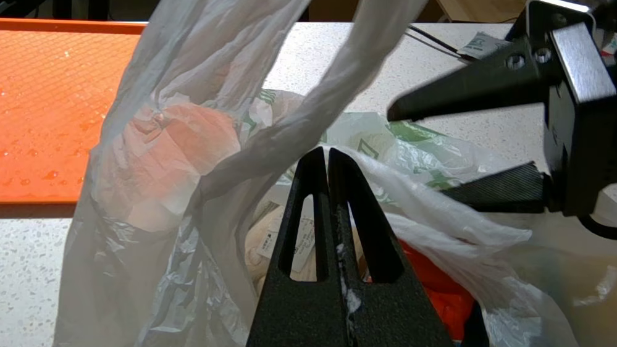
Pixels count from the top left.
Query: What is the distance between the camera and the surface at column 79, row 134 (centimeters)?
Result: It's about 42.3 centimeters away.
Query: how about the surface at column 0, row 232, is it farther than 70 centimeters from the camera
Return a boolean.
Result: false
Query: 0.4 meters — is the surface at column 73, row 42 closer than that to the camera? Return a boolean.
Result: false
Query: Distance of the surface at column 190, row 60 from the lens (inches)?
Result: About 7.2 inches from the camera.
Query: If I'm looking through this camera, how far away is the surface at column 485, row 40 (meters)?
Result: 0.648 meters.
